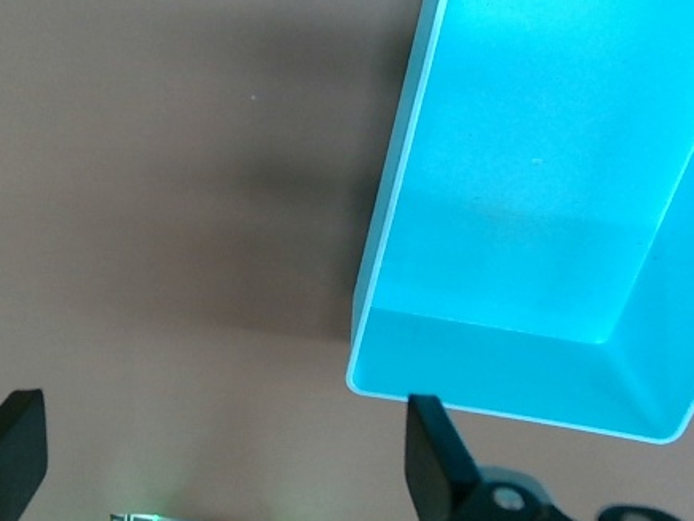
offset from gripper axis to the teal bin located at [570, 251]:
0.252 m to the right, then 0.029 m down.
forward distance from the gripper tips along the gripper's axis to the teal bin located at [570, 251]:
0.319 m.
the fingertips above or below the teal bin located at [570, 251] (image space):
Below.
